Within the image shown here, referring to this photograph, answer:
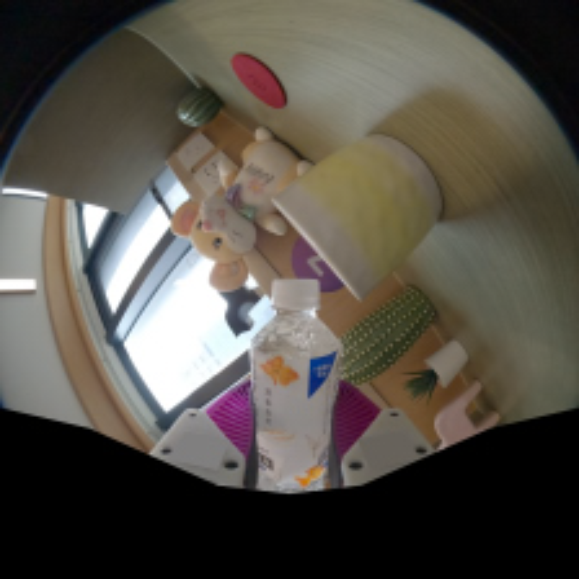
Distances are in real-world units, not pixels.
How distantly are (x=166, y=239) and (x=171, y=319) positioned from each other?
482mm

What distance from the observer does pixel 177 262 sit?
1.231 metres

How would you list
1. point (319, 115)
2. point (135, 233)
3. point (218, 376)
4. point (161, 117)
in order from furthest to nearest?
point (135, 233) > point (218, 376) > point (161, 117) > point (319, 115)

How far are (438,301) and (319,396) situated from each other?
23.9 cm

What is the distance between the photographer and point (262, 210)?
33.9cm

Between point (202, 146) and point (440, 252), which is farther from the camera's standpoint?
point (202, 146)

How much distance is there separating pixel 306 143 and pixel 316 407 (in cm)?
27.5

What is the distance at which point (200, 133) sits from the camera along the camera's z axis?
1.444 ft

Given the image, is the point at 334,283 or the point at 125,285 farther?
the point at 125,285

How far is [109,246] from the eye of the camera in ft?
4.396

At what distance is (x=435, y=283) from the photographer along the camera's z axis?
0.223 m

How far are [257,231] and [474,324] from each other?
0.383 m

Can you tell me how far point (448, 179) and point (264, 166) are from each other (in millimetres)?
273

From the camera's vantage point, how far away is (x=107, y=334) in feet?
4.160

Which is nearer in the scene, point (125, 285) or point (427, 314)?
point (427, 314)

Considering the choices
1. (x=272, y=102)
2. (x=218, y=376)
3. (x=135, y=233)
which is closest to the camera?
(x=272, y=102)

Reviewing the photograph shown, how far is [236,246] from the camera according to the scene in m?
0.349

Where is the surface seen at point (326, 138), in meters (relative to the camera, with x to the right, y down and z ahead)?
(0.036, -0.147, 0.184)

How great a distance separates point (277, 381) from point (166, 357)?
1.439m

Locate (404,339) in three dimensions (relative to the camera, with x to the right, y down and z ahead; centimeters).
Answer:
(16.3, 7.3, 28.8)

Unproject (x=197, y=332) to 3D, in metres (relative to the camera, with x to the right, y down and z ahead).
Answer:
(-0.517, 0.242, 1.176)

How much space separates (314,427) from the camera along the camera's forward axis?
105 mm

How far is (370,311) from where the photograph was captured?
38.2cm
